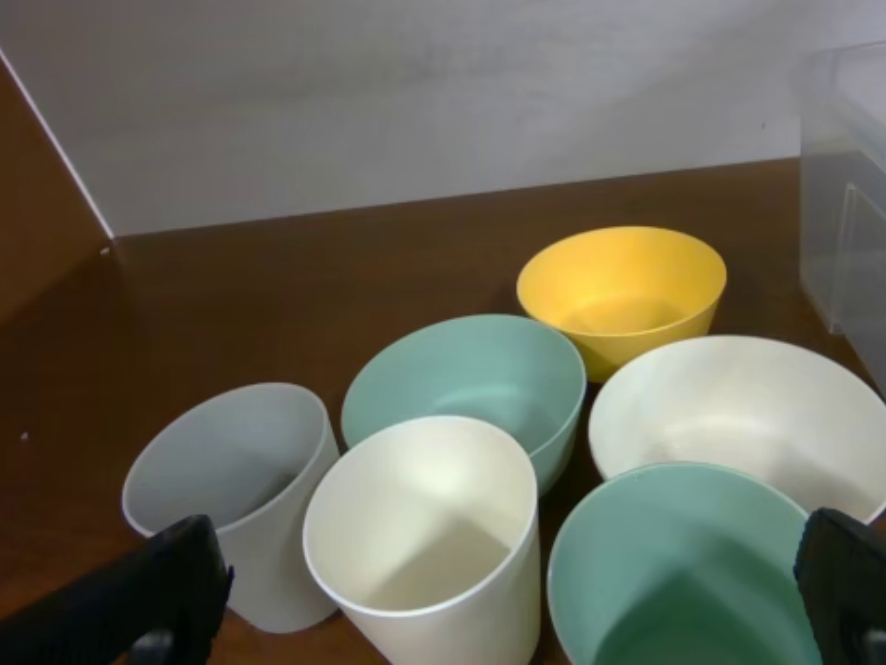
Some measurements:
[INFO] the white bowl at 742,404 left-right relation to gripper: Right
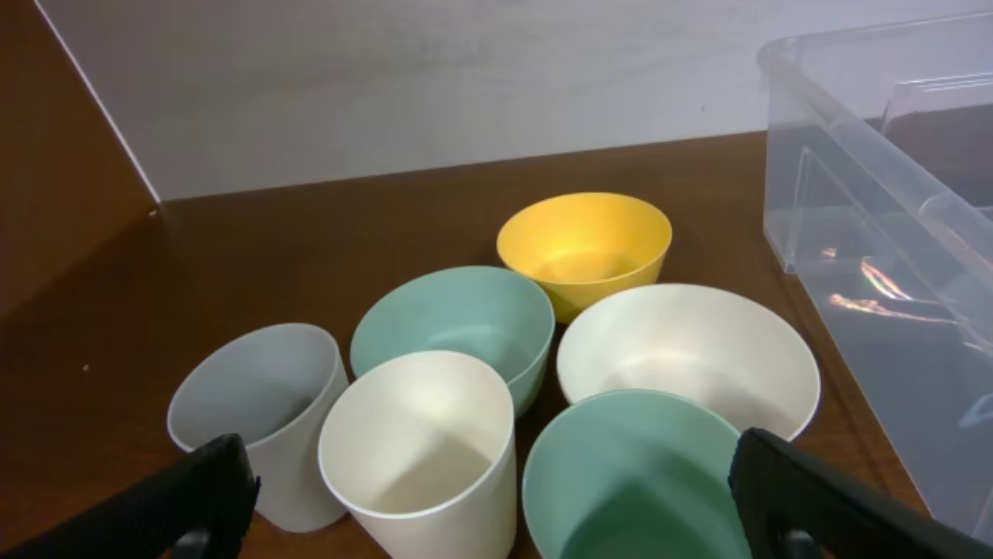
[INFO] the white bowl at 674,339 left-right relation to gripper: Right
